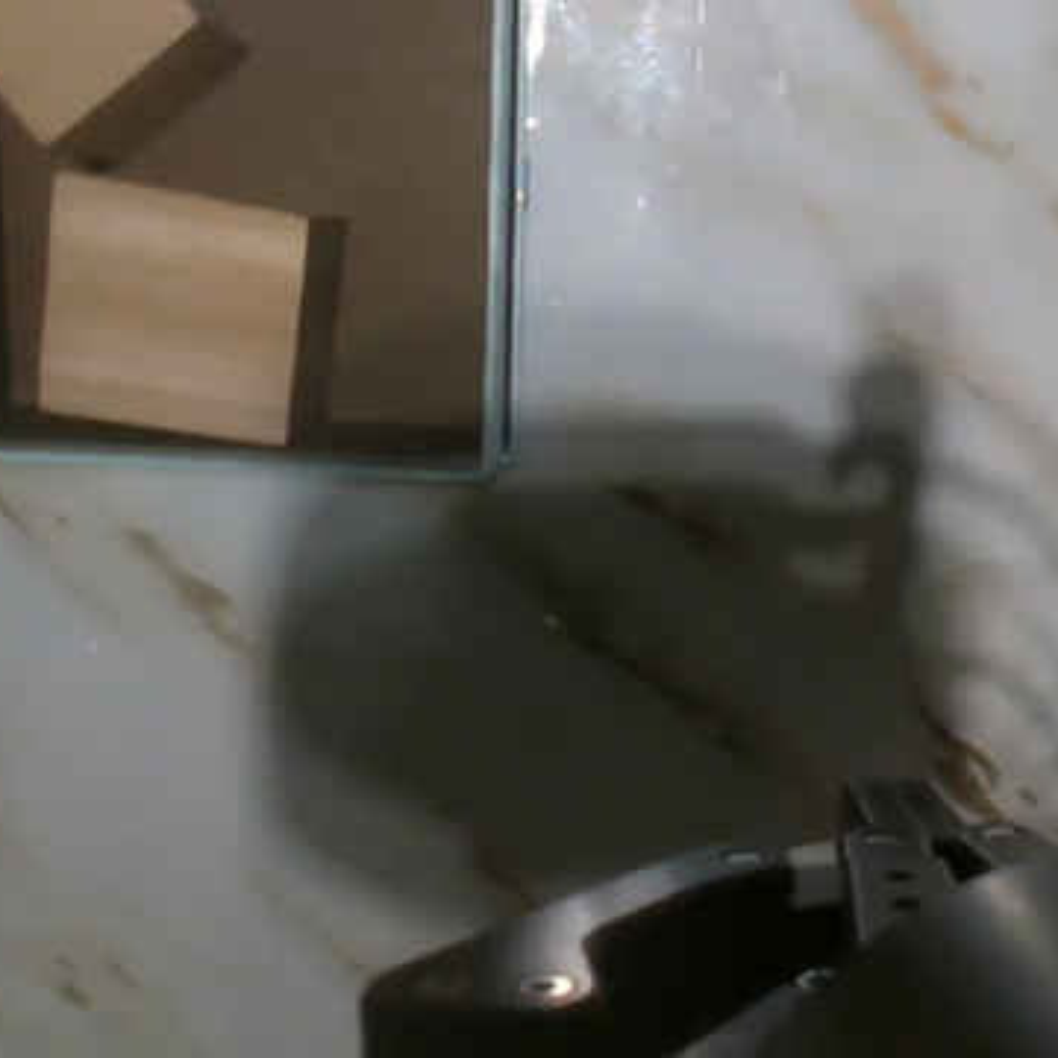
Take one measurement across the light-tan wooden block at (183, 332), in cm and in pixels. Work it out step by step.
Physical span ~ 5.7 cm
Edges: (169, 430), (203, 201)
Apparent span = sqrt((203 - 169)**2 + (430 - 201)**2) = 232 px
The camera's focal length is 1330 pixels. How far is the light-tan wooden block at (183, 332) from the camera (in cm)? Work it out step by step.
Distance = focal length * physical span / apparent span = 1330 * 5.7 / 232 = 32.7 cm
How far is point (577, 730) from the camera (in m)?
0.431
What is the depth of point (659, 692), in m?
0.431
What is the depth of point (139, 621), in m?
0.411
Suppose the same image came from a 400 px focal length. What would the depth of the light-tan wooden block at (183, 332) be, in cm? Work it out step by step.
Distance = focal length * physical span / apparent span = 400 * 5.7 / 232 = 9.8 cm
